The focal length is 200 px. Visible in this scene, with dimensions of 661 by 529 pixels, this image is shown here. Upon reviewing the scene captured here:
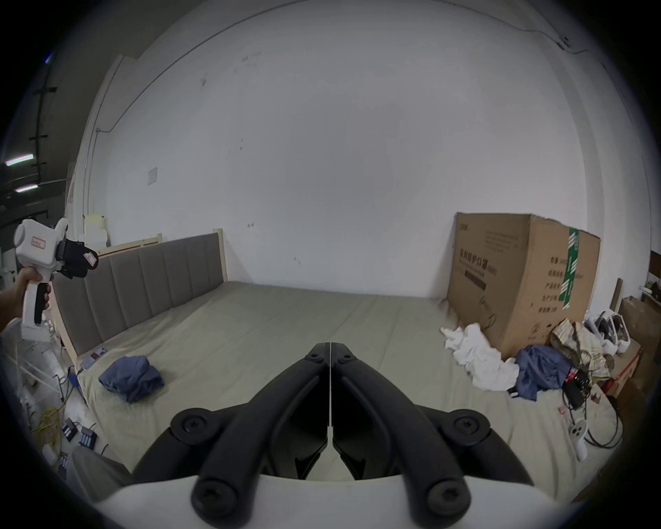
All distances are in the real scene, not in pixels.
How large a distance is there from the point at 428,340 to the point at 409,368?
185 mm

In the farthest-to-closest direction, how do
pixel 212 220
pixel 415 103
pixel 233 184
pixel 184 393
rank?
pixel 212 220
pixel 233 184
pixel 415 103
pixel 184 393

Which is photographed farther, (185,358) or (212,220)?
(212,220)

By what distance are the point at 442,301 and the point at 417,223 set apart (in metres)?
0.463

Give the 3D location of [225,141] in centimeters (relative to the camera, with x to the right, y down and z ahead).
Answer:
(-76.3, -90.1, 110.7)

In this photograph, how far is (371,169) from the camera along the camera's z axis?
0.972 meters

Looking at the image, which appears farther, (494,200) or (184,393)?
(494,200)

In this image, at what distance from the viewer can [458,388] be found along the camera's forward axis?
1.308ft

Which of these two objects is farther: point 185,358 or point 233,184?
point 233,184

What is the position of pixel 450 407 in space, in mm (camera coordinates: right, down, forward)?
(303, 359, 344)

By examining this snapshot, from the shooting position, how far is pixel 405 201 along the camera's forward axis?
3.192 ft

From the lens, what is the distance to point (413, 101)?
0.797m

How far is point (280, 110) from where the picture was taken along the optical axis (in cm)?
98.1

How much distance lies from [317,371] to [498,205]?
4.262 feet

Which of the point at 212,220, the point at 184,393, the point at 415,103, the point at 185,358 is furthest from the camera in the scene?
the point at 212,220

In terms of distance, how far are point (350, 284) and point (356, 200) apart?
488 millimetres

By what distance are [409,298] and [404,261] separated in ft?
0.690

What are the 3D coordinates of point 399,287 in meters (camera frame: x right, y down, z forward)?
(0.402, 0.131, 1.092)

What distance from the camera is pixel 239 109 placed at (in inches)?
40.37

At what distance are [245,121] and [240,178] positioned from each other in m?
0.439

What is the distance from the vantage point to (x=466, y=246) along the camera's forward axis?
80.5 centimetres

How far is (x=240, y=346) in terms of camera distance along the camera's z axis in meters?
0.607

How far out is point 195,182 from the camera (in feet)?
4.042
